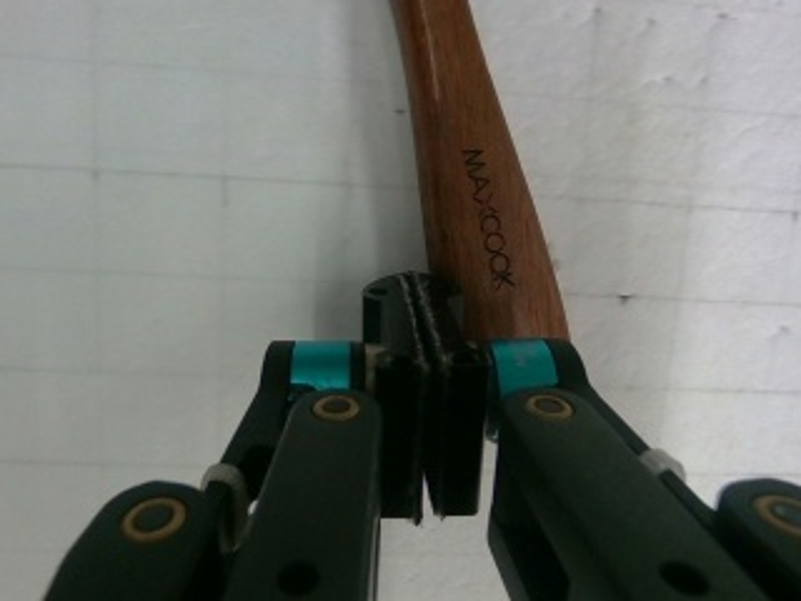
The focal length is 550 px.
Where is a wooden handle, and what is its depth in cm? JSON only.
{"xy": [489, 254], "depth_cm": 9.0}
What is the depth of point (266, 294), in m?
0.110
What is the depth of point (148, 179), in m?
0.105
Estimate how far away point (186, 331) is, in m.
0.110
